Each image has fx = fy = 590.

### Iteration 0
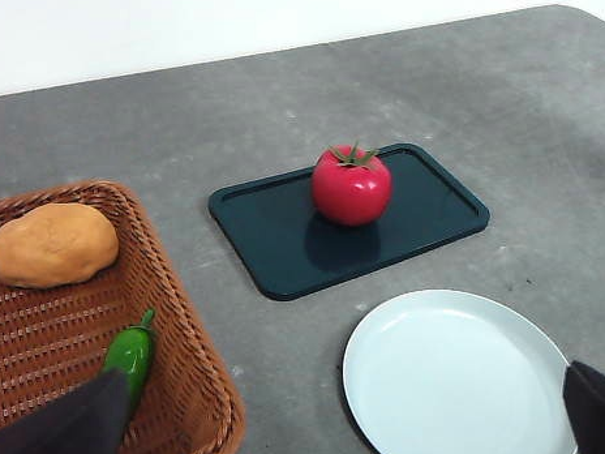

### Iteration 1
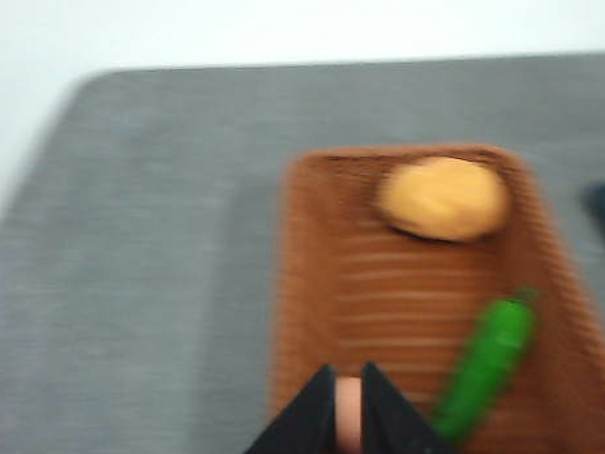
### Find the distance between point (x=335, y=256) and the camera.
480 mm

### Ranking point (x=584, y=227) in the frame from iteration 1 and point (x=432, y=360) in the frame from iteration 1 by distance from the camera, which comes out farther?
point (x=584, y=227) in the frame from iteration 1

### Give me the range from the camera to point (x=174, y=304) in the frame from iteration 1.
472 mm

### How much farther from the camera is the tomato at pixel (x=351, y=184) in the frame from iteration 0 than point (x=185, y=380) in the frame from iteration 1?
138 mm

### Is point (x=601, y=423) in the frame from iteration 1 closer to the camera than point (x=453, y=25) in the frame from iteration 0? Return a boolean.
true

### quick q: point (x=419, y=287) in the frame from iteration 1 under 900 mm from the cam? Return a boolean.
true

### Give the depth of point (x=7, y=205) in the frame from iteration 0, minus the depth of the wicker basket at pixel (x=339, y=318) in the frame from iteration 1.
74 mm

